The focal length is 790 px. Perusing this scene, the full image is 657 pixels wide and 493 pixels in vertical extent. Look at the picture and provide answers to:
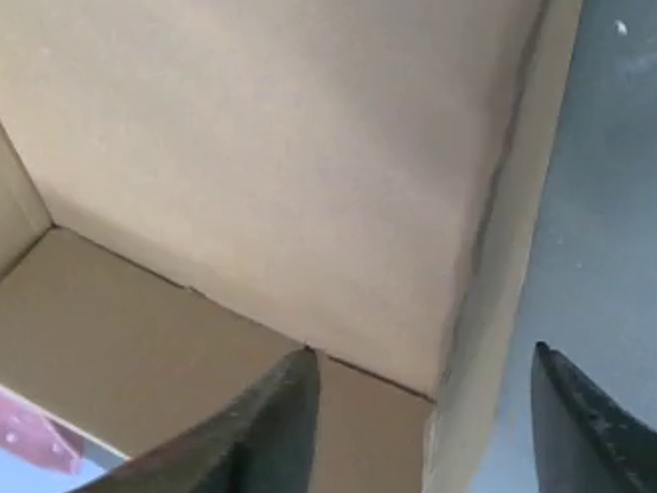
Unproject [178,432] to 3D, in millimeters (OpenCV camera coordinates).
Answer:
(-48, 61, 266)

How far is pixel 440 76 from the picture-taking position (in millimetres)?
159

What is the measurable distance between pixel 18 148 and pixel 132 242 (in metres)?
0.049

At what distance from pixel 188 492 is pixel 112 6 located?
5.88 inches

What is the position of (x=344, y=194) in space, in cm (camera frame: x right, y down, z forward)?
(0.5, -1.3, 20.5)

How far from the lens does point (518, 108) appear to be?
154 mm

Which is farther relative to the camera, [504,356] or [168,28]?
[504,356]

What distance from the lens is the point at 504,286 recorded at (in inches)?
7.56

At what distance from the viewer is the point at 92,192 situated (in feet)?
0.919

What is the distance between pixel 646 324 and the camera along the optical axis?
7.00 inches

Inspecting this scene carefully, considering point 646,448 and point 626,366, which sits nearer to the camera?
point 646,448

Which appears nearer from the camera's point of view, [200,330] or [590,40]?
[590,40]

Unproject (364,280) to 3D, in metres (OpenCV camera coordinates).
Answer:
(0.011, 0.010, 0.229)

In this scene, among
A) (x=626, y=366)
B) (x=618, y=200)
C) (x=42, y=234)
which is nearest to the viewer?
(x=618, y=200)

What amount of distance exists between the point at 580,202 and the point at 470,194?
0.027 metres

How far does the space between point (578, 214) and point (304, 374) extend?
7.2 centimetres

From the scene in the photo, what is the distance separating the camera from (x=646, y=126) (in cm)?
13.9

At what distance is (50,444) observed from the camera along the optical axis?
1.785 feet

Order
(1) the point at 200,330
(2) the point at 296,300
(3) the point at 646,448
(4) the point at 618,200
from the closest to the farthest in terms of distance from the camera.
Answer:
1. (3) the point at 646,448
2. (4) the point at 618,200
3. (2) the point at 296,300
4. (1) the point at 200,330

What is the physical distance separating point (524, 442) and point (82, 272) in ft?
0.562

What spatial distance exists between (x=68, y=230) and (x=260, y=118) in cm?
14.1

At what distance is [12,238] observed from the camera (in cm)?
29.8

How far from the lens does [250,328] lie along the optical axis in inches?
11.27
